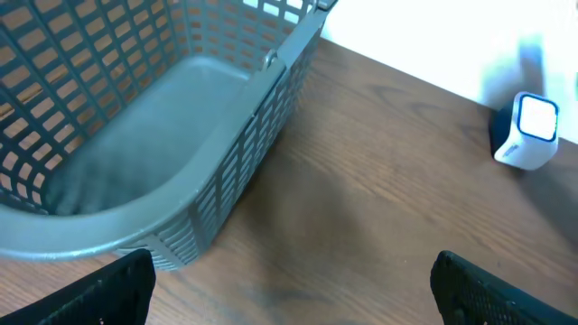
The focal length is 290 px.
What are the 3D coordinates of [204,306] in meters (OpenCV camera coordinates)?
(-0.108, 0.178, 0.362)

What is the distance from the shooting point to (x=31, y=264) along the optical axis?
0.36 m

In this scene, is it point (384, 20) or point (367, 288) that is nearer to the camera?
point (367, 288)

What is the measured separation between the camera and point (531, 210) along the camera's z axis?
0.51 m

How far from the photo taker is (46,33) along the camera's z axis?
12.10 inches

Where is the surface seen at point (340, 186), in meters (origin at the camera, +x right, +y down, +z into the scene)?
(0.081, 0.038, 0.482)

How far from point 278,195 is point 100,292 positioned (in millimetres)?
387

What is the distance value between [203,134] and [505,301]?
1.498ft

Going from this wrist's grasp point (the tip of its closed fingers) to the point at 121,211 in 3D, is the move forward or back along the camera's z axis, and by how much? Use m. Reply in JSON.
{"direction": "forward", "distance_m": 0.048}

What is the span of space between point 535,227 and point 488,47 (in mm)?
340

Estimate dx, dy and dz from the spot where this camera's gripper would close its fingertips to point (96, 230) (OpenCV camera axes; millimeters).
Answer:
(-91, -2, 41)

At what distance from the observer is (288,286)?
38.9 centimetres

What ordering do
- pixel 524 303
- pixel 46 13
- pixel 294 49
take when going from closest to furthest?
pixel 524 303, pixel 294 49, pixel 46 13

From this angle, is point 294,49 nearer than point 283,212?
Yes

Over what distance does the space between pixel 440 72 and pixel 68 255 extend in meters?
0.70

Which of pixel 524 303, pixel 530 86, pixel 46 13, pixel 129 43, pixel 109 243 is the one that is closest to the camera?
pixel 524 303

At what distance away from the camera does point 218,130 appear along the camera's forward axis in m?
0.18

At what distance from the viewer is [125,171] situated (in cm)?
42.0

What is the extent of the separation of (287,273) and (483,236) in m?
0.32

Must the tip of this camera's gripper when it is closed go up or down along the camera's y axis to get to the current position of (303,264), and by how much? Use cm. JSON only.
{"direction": "down", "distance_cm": 10.8}

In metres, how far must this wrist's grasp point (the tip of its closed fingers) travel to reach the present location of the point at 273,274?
0.32

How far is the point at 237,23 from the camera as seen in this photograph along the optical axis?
47.6 cm

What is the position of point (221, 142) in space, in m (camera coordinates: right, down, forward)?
(-0.041, -0.012, 0.172)

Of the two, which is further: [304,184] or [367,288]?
[304,184]

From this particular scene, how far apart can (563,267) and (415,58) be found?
45.7cm

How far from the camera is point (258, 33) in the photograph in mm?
472

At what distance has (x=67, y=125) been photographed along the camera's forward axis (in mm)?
384
